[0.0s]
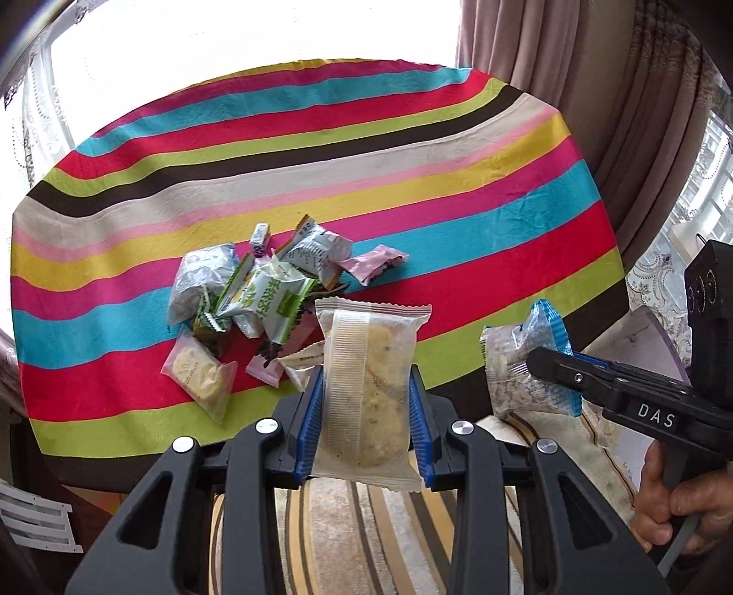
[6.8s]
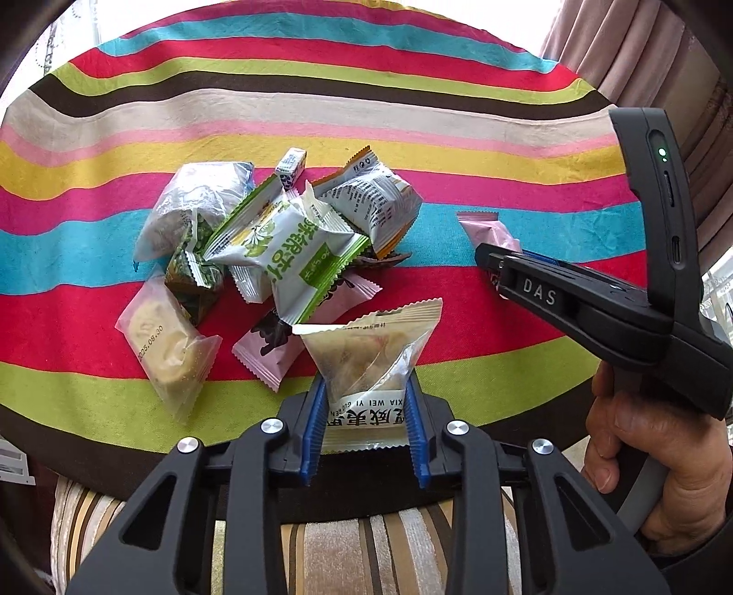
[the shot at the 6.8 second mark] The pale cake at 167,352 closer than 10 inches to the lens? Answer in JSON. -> {"result": true}
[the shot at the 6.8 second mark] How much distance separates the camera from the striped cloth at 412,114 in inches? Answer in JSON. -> {"result_in": 10.9}
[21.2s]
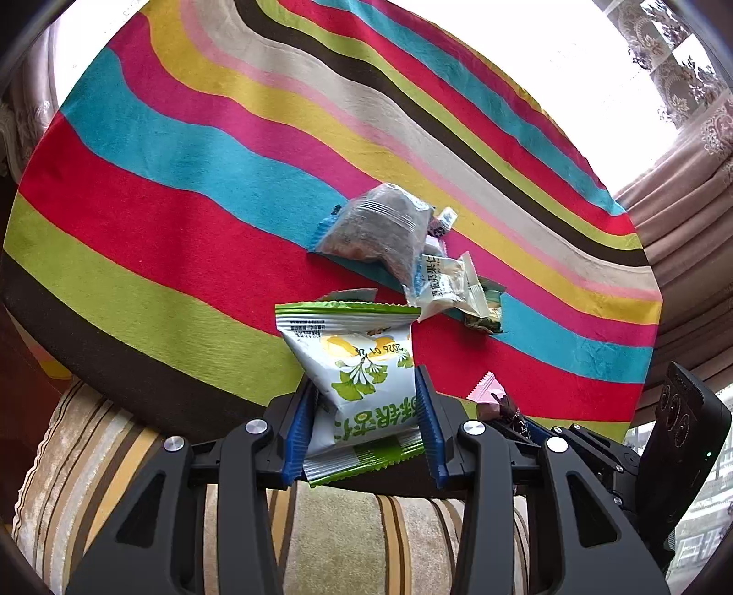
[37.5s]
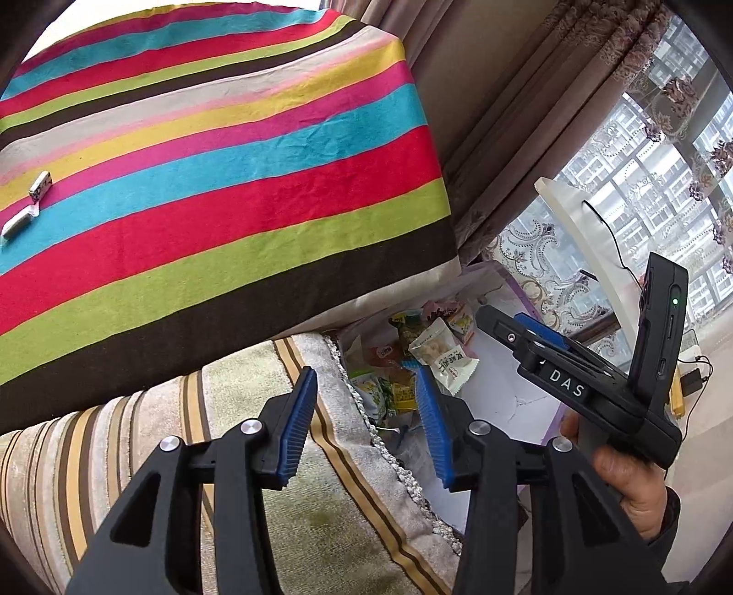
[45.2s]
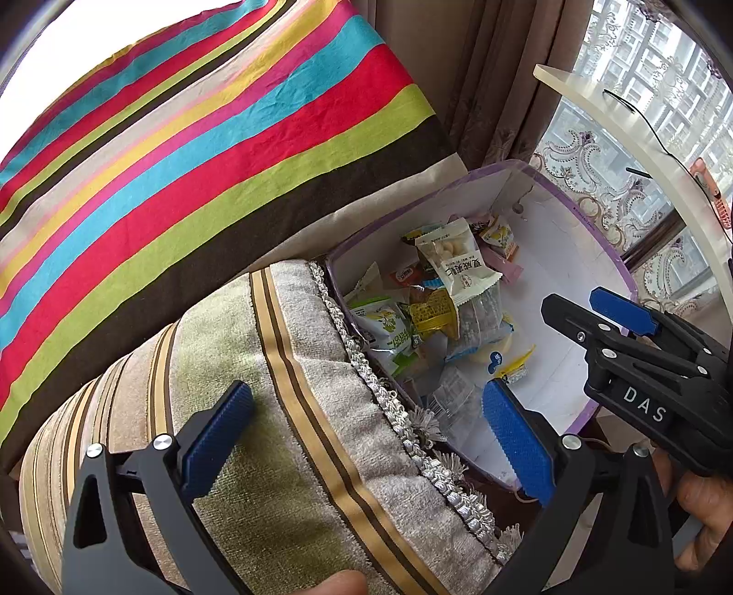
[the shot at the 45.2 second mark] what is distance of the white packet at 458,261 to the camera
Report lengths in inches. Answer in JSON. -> {"result_in": 10.0}
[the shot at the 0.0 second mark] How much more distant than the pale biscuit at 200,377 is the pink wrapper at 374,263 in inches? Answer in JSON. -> {"result_in": 2.2}
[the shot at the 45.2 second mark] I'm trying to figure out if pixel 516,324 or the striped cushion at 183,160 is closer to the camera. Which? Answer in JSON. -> {"result": "striped cushion at 183,160"}
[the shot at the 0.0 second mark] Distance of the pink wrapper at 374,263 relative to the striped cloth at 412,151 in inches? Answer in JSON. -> {"result_in": 10.2}
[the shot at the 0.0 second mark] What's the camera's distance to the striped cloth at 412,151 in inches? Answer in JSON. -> {"result_in": 15.6}
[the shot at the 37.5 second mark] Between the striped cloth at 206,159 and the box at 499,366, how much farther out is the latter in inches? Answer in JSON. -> {"result_in": 8.6}
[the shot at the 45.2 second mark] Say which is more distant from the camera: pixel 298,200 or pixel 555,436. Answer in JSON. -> {"result": "pixel 298,200"}
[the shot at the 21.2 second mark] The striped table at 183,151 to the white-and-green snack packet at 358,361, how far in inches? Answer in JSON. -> {"result_in": 8.3}
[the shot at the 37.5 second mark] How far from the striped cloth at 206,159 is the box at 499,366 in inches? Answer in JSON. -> {"result_in": 20.6}
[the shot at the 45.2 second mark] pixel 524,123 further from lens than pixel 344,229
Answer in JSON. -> {"result": true}
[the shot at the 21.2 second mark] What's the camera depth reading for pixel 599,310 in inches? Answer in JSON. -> {"result_in": 14.3}
